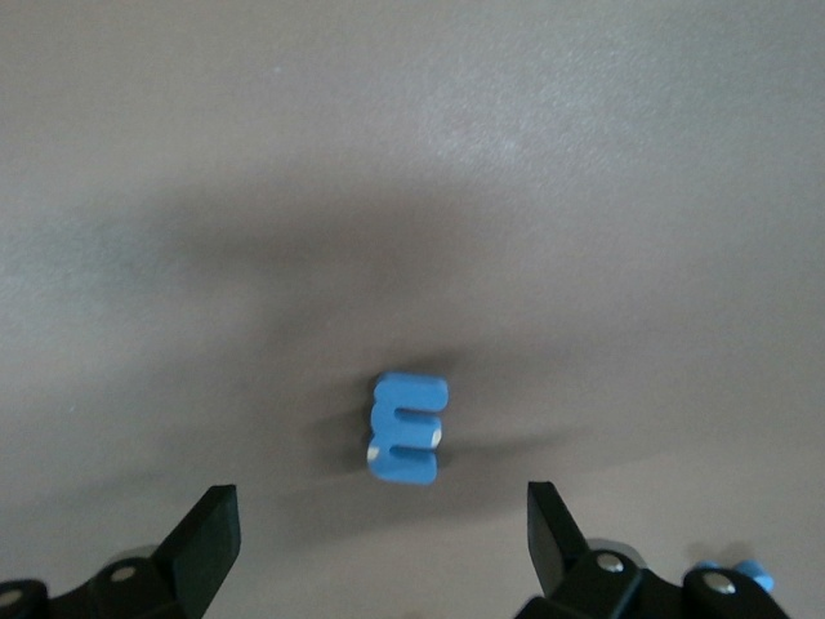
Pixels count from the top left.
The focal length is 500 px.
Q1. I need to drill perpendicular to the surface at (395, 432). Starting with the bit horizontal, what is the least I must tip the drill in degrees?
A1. 87 deg

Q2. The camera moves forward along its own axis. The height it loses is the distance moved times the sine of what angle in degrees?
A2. 76 deg

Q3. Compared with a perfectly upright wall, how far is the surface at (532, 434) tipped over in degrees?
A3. 90 deg

